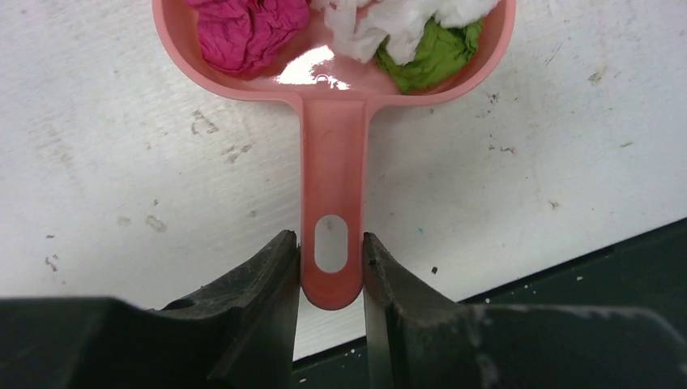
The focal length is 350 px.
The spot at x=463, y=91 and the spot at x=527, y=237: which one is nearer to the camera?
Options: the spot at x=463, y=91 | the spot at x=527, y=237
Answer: the spot at x=463, y=91
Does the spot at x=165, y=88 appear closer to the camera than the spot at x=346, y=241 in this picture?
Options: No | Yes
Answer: No
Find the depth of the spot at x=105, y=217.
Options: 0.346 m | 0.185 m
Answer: 0.185 m
